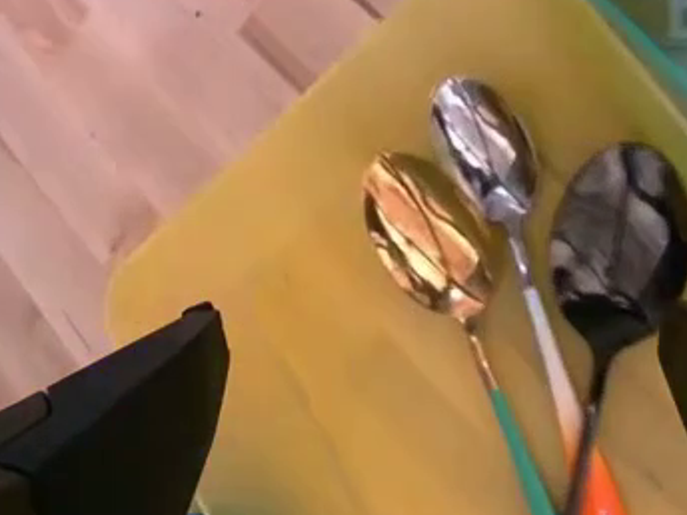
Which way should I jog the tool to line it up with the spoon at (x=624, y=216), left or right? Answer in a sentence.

For alignment with the spoon at (x=624, y=216), the direction of travel is right.

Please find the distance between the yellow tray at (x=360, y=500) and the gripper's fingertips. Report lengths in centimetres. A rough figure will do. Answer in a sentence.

Distance from the claw tips to the yellow tray at (x=360, y=500) is estimated at 18 centimeters.

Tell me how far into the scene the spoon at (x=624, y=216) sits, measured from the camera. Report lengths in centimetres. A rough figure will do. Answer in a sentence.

Relative to the camera, the spoon at (x=624, y=216) sits at a depth of 19 centimeters.

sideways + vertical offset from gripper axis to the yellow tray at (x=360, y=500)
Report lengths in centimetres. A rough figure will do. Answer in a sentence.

In the gripper frame, pointing the fingers straight at the yellow tray at (x=360, y=500) calls for a shift of 3 centimeters left and 14 centimeters down.

